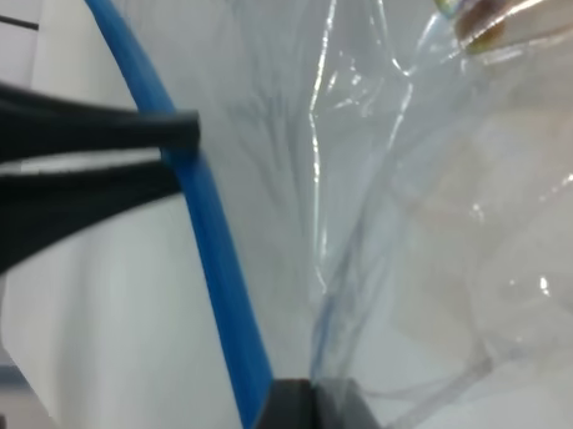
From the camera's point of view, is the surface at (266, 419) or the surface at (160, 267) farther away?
surface at (160, 267)
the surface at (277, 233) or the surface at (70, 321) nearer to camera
surface at (277, 233)
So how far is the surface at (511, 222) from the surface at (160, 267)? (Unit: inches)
11
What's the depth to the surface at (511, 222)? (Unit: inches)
10
